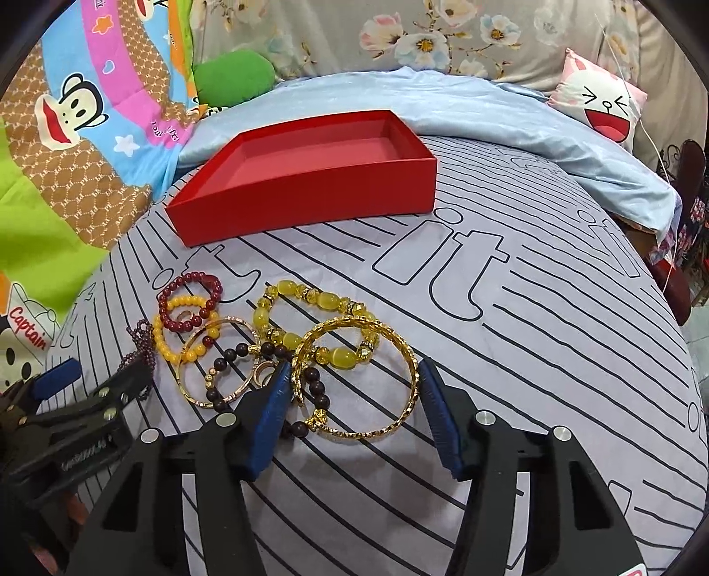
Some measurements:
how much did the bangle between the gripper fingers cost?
Can't tell from the photo.
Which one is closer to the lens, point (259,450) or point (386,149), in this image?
point (259,450)
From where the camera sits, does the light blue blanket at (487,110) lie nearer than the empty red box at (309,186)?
No
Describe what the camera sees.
A bed with a striped grey sheet holds an open-topped box and a pile of beaded and metal bracelets, with the gripper holding or reaching around one bangle. Behind them are a crumpled blanket, cushions and floral fabric, with a cartoon-print cloth on the left. A second gripper is partly visible at the lower left.
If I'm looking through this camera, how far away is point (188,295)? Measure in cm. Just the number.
18.5
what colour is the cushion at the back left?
Green
